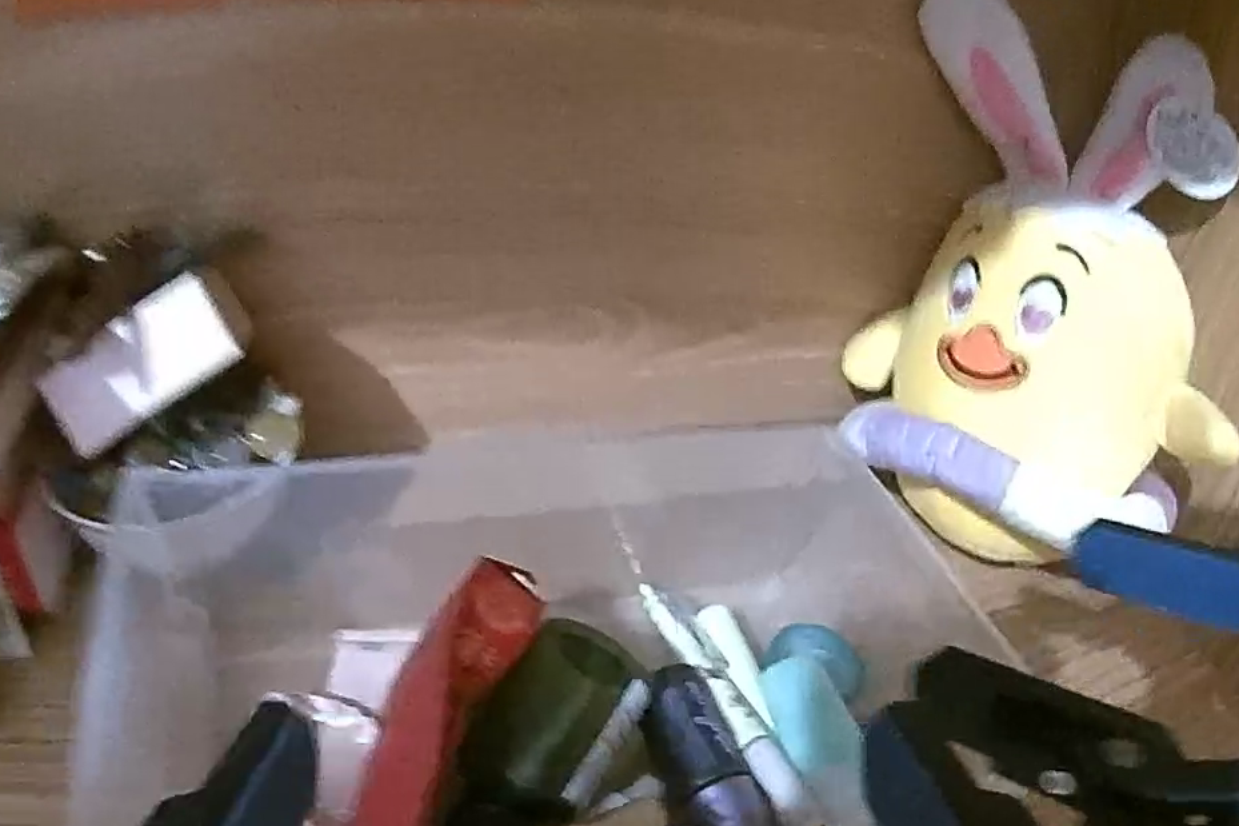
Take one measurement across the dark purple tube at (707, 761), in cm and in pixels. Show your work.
True size: about 2.8 cm
Endpoints: (661, 787), (739, 744)
Size in the image = sqrt((739 - 661)^2 + (787 - 744)^2) = 89 px
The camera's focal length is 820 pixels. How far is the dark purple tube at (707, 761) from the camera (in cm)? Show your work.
Distance from the camera = focal length * true size / size in the image = 820 * 2.8 / 89 = 25.8 cm
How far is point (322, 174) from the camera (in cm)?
30.3
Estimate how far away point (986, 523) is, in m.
0.332
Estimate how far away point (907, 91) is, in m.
0.347
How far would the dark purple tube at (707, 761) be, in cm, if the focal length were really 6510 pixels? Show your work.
Distance from the camera = focal length * true size / size in the image = 6510 * 2.8 / 89 = 204.8 cm
